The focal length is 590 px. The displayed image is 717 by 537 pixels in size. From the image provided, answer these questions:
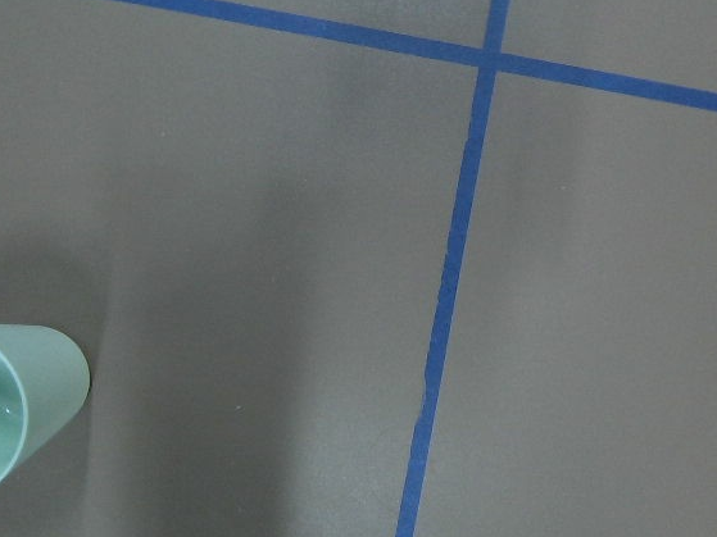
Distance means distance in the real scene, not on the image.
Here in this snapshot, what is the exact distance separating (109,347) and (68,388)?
0.038 metres

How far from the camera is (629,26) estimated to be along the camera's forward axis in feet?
1.084

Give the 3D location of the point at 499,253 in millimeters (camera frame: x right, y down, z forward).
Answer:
(80, -9, 332)

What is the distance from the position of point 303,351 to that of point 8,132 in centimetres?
20.0

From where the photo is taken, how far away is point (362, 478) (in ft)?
1.092

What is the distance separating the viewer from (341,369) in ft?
1.089

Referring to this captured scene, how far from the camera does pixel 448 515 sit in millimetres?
334

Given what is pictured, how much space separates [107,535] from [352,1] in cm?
32.7

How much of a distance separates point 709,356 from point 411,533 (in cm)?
20.0

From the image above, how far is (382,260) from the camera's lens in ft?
1.087

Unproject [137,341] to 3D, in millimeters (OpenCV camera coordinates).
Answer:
(-122, 41, 331)

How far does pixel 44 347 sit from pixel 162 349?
60 mm

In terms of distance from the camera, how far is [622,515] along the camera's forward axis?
1.096 feet

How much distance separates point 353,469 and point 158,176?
19.6 centimetres

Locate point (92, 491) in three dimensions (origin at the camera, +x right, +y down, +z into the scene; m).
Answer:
(-0.148, 0.124, 0.332)

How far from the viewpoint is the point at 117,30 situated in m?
0.329

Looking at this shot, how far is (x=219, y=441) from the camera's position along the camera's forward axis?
0.332 m

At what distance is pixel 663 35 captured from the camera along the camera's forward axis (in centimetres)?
33.1
